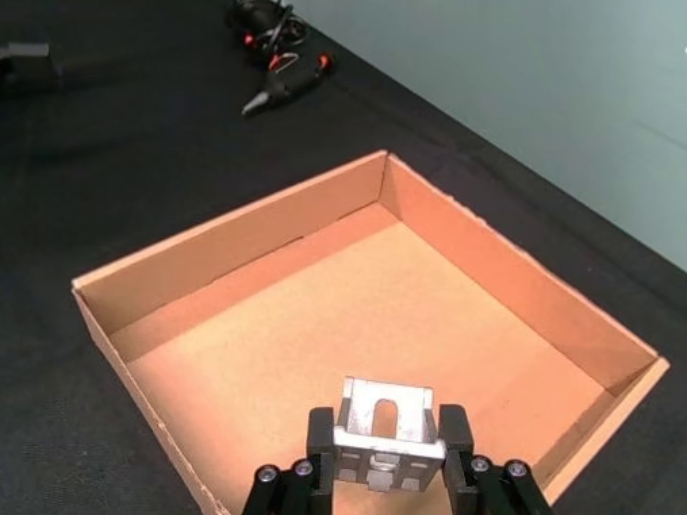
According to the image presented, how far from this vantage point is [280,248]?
1.072 ft

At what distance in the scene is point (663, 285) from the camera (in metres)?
0.35

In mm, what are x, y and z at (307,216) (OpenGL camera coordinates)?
(-22, 25, -327)

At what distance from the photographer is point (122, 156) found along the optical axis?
14.67 inches

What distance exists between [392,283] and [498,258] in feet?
0.21

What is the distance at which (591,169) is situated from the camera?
67.5 centimetres

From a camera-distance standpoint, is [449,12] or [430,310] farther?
[449,12]

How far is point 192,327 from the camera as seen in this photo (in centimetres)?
27.9

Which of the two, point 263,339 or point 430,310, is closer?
point 263,339

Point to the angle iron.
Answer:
(384,433)

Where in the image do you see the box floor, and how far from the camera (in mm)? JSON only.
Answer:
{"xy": [321, 342], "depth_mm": 283}

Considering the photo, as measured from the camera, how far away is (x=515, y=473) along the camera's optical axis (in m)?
0.14

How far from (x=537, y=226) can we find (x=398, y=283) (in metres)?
0.12

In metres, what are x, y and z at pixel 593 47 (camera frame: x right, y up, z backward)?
(0.291, 0.245, -0.611)

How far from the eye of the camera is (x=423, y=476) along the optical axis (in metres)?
0.16

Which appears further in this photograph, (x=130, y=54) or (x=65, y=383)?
(x=130, y=54)

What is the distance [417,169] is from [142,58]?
268 millimetres

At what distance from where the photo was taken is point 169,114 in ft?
1.36
